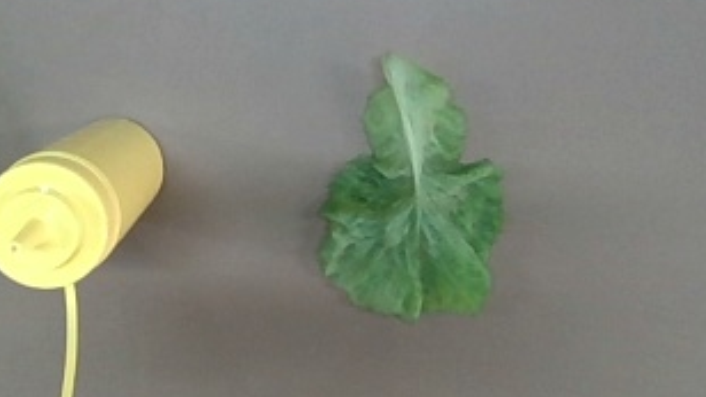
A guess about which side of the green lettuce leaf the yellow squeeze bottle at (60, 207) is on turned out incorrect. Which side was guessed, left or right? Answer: Right.
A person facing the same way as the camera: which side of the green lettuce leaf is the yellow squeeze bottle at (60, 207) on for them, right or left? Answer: Left.
